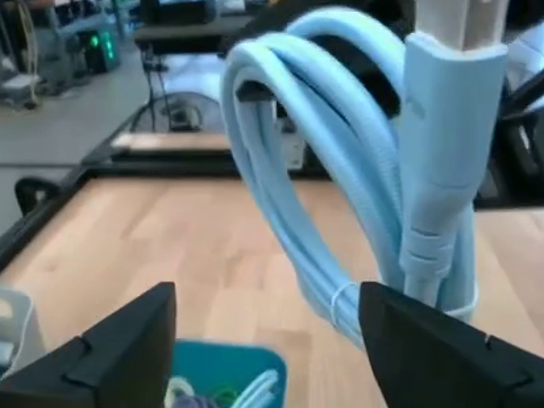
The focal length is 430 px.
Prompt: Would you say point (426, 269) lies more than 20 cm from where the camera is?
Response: no

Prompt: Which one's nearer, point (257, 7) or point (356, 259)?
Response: point (356, 259)

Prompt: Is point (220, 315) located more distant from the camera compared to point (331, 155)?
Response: yes

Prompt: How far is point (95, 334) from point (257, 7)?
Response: 111.1 cm

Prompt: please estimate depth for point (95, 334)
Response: 7.1 cm

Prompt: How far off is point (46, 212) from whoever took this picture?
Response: 54.7 cm

